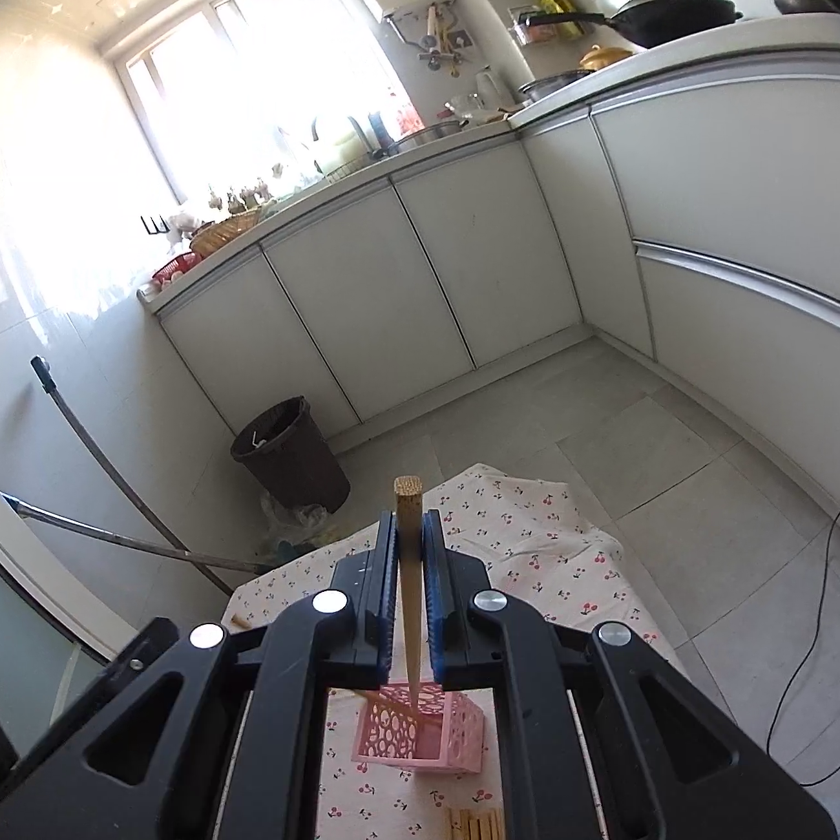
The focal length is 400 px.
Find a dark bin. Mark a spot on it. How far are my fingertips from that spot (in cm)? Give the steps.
Where the fingertips would meet: pixel (413, 537), depth ≈ 12.9 cm
Dark bin: pixel (293, 462), depth ≈ 99.8 cm
Ahead = object depth - fingertip depth = 99.8 - 12.9 = 86.9 cm
Right of the fingertips ≈ -30.3 cm
Down from the fingertips ≈ 5.4 cm
Distance = √(ahead² + right² + down²) = √(86.9² + (-30.3)² + 5.4²) = 92.2 cm
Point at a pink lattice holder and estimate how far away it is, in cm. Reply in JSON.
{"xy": [444, 742], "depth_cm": 22.0}
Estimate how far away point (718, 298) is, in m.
0.532
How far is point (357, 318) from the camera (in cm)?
111.4
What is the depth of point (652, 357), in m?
0.876
